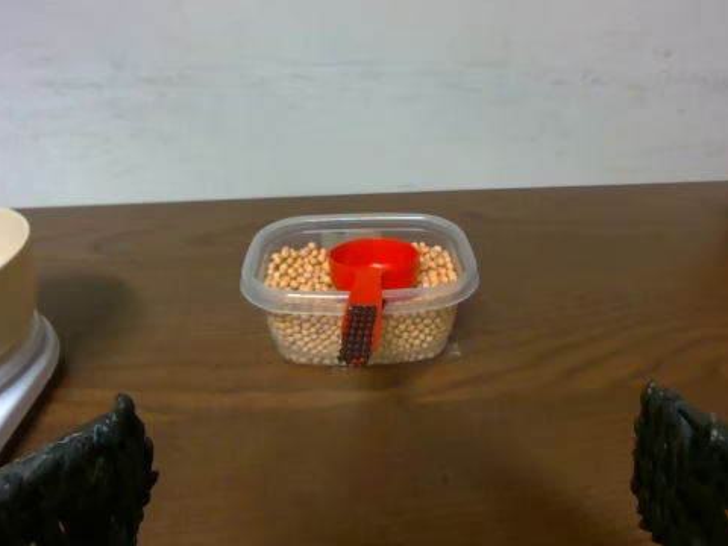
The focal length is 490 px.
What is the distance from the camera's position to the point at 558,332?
37.4 cm

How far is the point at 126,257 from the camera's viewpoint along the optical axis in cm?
49.7

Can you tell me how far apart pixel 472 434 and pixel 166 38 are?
0.482m

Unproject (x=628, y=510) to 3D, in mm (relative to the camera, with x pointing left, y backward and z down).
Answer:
(-138, -250, 124)

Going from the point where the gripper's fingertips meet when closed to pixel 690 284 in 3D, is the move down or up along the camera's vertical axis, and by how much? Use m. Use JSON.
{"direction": "up", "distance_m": 0.024}

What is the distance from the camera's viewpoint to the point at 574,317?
1.273 feet

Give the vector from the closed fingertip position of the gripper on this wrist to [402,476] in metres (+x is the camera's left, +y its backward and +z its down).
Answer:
(-0.019, -0.179, 0.080)

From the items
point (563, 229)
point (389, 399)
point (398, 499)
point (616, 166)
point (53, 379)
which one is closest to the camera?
point (398, 499)

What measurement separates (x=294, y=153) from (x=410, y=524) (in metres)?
0.441

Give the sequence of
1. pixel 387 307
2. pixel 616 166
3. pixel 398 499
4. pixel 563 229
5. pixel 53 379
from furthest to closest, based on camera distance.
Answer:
pixel 616 166
pixel 563 229
pixel 53 379
pixel 387 307
pixel 398 499

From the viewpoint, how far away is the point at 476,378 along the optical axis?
0.337 metres

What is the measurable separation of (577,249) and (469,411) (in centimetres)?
25.0

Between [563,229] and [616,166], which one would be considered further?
[616,166]

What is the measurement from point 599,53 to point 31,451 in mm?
637

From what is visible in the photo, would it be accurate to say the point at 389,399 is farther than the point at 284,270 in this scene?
No

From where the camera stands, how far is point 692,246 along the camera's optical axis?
48.2 centimetres

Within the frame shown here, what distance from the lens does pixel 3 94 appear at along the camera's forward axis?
20.75 inches

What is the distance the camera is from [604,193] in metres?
0.600

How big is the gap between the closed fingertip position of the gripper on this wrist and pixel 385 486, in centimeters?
19.4

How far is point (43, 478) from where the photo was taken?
0.074 m

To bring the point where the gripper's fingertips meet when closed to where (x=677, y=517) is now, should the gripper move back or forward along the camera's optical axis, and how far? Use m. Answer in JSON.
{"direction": "back", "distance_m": 0.020}

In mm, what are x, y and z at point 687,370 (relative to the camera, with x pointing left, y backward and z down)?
(-226, -333, 68)

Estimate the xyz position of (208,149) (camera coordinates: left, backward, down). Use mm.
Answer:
(179, -574, -143)

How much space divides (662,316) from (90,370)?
43.7 centimetres

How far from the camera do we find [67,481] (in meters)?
0.077

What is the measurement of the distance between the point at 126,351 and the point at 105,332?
0.036 meters

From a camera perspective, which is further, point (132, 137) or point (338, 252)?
point (132, 137)
